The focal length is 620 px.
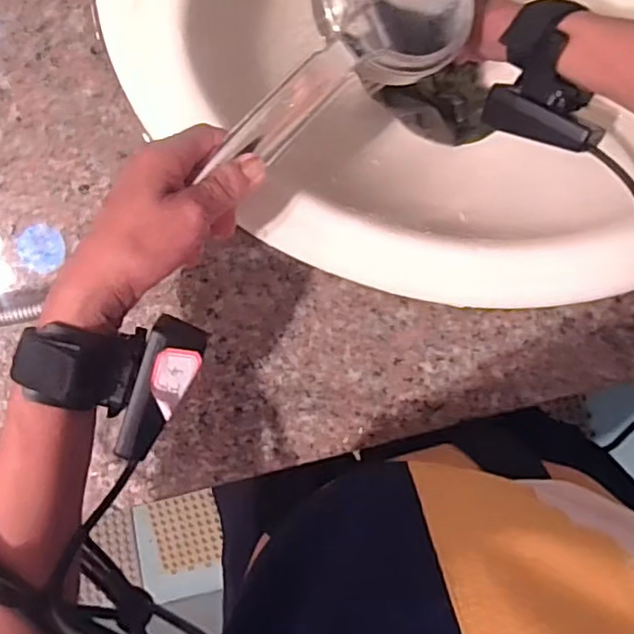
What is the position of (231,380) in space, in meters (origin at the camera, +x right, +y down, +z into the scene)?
(-0.062, 0.042, 0.442)

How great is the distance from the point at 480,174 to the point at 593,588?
0.316 m

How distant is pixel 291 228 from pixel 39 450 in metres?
0.205

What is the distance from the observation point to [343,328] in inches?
17.35

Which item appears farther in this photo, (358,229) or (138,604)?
(358,229)

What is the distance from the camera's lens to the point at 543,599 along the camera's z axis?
0.717 feet

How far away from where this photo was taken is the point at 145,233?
0.280 m

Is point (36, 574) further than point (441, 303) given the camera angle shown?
No

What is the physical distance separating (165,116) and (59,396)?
7.83 inches

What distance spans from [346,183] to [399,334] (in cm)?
11.1

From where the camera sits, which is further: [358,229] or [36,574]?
[358,229]

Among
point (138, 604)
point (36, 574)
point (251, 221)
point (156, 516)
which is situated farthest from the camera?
point (156, 516)

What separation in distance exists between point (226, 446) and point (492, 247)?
22.7 cm

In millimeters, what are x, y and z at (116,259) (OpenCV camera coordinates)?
(-93, -27, 276)

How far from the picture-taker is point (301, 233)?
1.335ft

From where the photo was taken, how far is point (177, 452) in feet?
1.478

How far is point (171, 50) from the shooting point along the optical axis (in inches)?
14.43

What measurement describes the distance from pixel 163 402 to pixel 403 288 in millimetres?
187

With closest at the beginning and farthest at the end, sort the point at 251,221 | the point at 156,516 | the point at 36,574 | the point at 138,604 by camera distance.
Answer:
the point at 36,574 → the point at 138,604 → the point at 251,221 → the point at 156,516

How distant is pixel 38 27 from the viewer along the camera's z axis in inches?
14.62

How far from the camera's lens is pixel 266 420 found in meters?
0.451

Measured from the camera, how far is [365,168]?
463 millimetres

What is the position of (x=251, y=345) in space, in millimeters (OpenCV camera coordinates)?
(-48, 17, 436)
